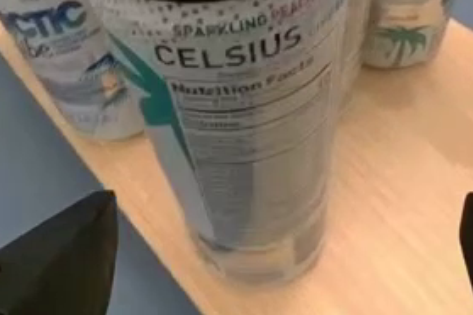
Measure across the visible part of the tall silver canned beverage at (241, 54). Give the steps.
True size ≈ 4.8 cm
Edges: (122, 67), (340, 45)
Size in pixels = √((340 - 122)² + (67 - 45)²) = 219 px
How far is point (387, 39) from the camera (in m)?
0.26
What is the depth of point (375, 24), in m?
0.25
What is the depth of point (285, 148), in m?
0.14
